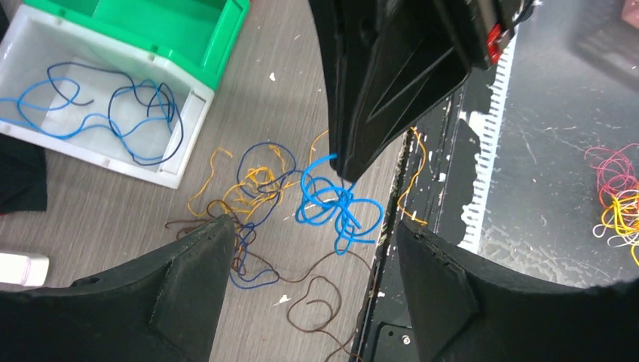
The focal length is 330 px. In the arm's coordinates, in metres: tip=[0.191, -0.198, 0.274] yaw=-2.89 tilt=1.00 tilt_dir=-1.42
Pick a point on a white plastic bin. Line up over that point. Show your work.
White plastic bin: at (45, 41)
Going straight down, the gripper lands at: (285, 221)
Offset right in the picture ≈ -0.247 m
Offset up in the picture ≈ 0.182 m
Picture right, in the arm's axes = (cos(yaw), sin(yaw)) = (cos(-2.89), sin(-2.89)) = (-0.969, -0.249)
Picture up, in the arm's axes = (-sin(yaw), cos(yaw)) = (0.249, -0.969)
Move = offset right × picture right + offset up × picture up = -0.247 × (-0.969, -0.249) + 0.182 × (0.249, -0.969) = (0.285, -0.115) m
Goal = tip + move = (0.191, -0.198) + (0.285, -0.115) = (0.476, -0.313) m
Length of the move = √(0.285² + (-0.115)²) = 0.307 m
Lined up already (within 0.02 m)? 0.307 ≥ 0.02, so no
